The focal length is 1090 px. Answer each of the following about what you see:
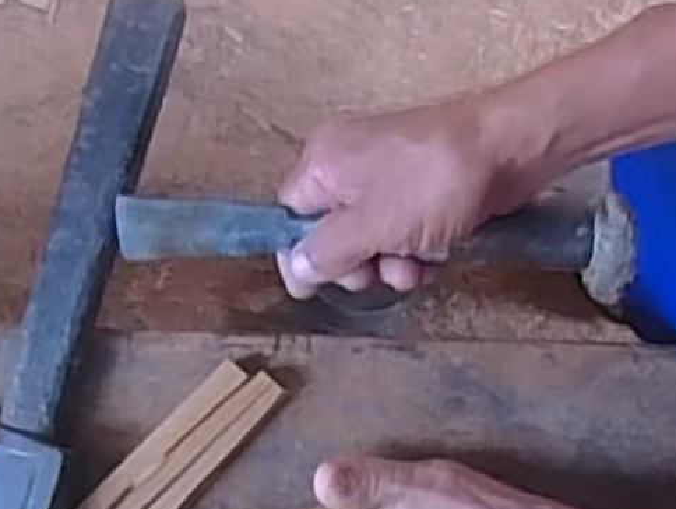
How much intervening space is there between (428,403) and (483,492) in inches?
2.58

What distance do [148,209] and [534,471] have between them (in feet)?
0.859

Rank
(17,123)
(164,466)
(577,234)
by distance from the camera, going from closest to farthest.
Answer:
(577,234) → (164,466) → (17,123)

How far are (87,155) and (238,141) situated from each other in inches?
25.78

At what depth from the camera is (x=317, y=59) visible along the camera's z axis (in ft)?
4.214

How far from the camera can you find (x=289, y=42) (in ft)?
4.208

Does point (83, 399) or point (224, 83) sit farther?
point (224, 83)

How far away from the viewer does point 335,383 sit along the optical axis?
0.613 meters

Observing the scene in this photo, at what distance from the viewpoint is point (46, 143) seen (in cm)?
125.5

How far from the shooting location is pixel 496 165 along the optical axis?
458 mm

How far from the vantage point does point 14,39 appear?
4.197 ft

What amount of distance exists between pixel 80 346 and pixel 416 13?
2.640ft

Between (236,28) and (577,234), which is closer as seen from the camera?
(577,234)

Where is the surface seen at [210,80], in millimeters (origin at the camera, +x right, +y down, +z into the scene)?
(-149, -202, 1267)

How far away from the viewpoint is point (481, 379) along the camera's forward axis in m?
0.618

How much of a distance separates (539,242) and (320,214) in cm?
10.3

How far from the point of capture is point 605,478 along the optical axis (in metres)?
0.607

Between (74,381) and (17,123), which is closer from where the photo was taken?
(74,381)

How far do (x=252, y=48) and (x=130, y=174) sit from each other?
694 millimetres

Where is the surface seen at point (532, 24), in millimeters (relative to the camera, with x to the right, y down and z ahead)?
(229, -270, 1302)

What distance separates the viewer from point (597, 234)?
508 mm

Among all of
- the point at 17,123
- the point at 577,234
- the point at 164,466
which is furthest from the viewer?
the point at 17,123

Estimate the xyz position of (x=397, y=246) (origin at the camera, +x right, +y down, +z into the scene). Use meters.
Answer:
(0.026, -0.003, 0.478)
